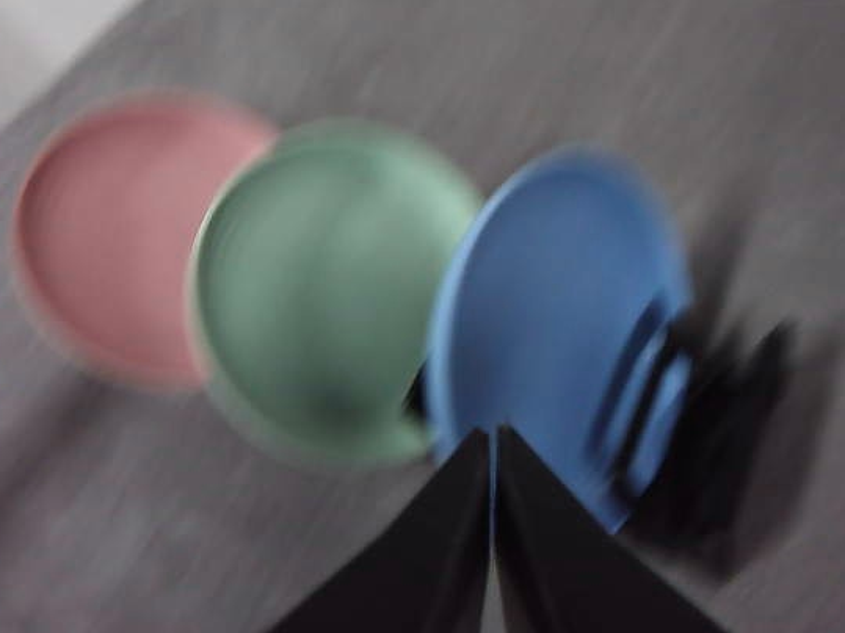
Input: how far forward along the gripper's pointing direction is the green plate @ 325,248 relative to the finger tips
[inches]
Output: 11.8
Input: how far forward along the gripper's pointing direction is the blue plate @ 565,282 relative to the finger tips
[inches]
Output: 8.9
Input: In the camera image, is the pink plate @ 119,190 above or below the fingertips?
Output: above
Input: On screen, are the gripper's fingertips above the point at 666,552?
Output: yes
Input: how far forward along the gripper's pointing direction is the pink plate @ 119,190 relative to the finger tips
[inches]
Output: 14.6
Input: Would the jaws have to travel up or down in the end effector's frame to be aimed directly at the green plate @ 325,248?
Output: down
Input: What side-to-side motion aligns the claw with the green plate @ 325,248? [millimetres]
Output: 99 to the left
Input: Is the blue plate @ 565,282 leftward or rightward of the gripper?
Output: right
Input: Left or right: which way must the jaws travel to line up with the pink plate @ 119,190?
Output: left
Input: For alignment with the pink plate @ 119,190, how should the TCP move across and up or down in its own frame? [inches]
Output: 9.9 to the left, 1.8 down
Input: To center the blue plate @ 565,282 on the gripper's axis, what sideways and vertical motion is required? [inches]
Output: 1.5 to the right, 2.2 down
